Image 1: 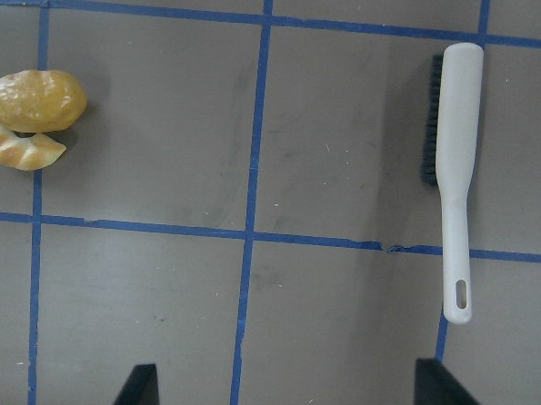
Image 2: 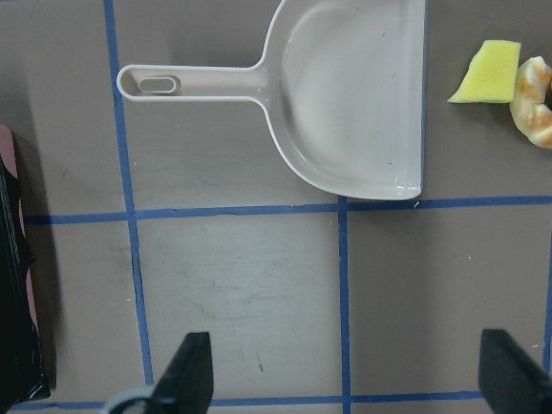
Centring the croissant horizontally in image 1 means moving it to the right.
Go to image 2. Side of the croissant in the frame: right.
